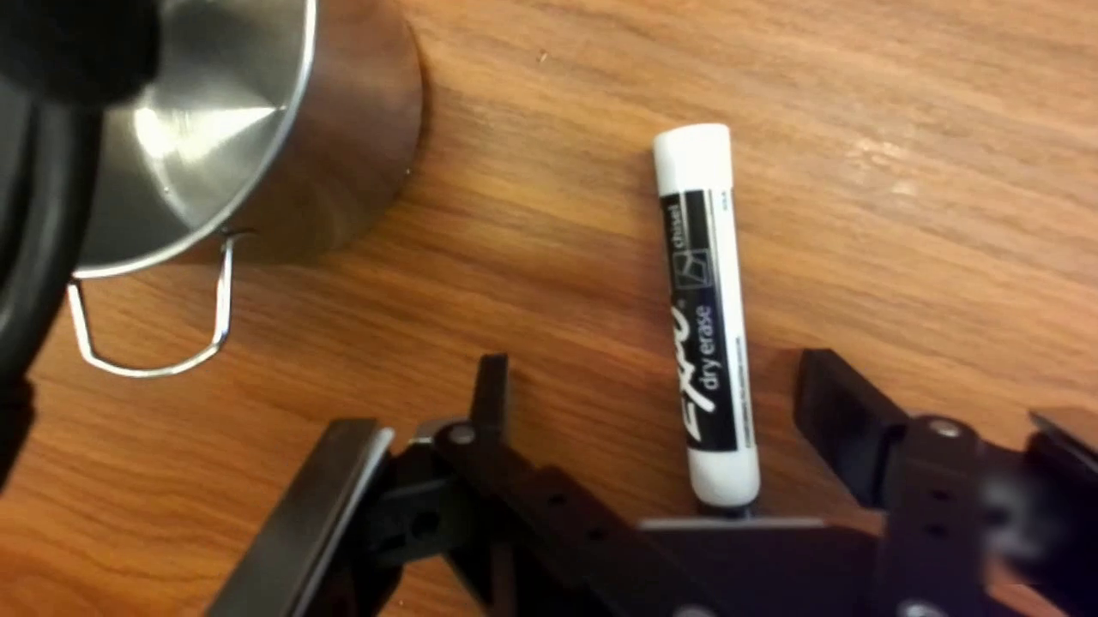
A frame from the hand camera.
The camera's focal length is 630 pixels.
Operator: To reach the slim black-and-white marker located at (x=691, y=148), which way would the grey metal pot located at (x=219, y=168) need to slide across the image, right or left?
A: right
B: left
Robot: A
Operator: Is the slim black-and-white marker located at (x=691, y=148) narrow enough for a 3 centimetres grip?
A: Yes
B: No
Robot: A
